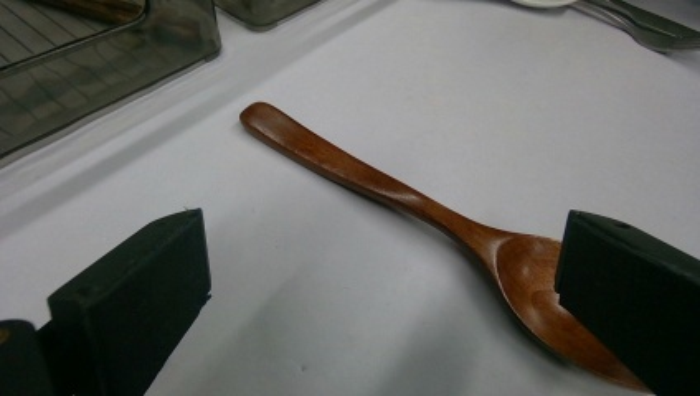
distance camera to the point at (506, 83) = 196 mm
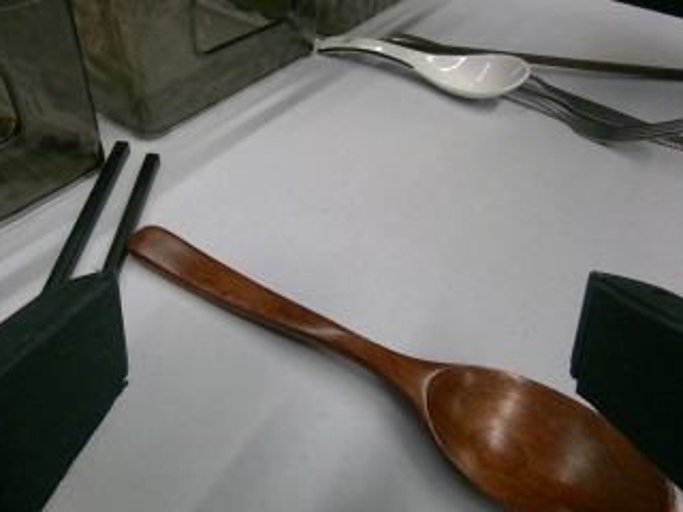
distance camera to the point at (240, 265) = 175 mm
